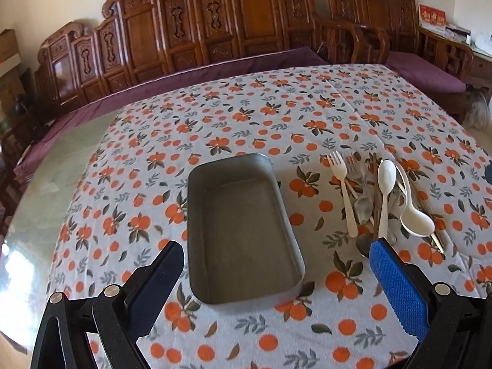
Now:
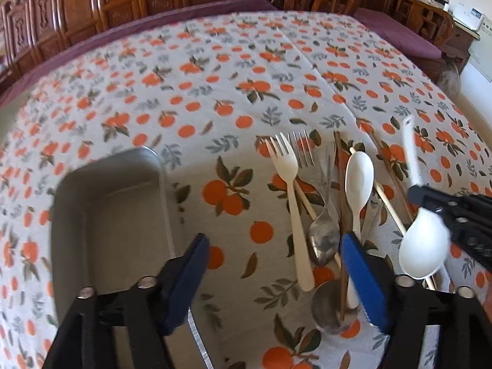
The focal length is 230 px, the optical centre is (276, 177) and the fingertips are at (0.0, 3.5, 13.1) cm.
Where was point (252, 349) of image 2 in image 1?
[319, 273]
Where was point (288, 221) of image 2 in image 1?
[341, 200]
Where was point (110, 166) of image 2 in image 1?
[231, 164]
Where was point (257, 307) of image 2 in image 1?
[323, 246]
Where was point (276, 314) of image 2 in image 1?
[335, 251]
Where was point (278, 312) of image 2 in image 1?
[336, 250]
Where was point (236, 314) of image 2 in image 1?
[310, 250]
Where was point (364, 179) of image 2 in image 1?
[391, 176]
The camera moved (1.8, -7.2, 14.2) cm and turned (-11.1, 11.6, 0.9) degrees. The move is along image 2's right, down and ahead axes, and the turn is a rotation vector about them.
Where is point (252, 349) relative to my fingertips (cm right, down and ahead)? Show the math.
In image 1: (319, 273)
Lens distortion: too large to triangulate
Depth by eye ≈ 14.4 cm
Right of the camera ≈ -1.9 cm
Down from the camera ≈ 13.6 cm
From the fingertips = (right, down, depth) - fingertips = (-1.9, 13.6, 14.4) - (0.0, 3.5, 13.1) = (-1.9, 10.1, 1.3) cm
Is that point where the fingertips would close? no
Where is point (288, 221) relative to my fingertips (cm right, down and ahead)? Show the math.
In image 1: (341, 200)
Lens distortion: small
Without the rotation = (341, 200) rotated by (11.1, -11.6, -0.9) degrees = (293, 154)
Parallax in y = 154 - 221 = -67 px
Pixels from centre = 154 - 177 = -23 px
Depth = (focal length × move down - pixels from centre × move ahead) / parallax = (230 × (-7.2) - (-23) × 14.2) / (-67) = (-1656 - (-326.6)) / (-67) = -1329.4 / (-67) = 19.8 cm
Right of the camera = (x - centre x) × depth / focal length = (288 - 276) × 19.8 / 230 = 1.0 cm
Down from the camera = (y - centre y) × depth / focal length = (221 - 177) × 19.8 / 230 = 3.8 cm
From the fingertips = (right, down, depth) - fingertips = (1.0, 3.8, 19.8) - (0.0, 3.5, 13.1) = (1.0, 0.3, 6.7) cm
Is that point where the fingertips would close? no
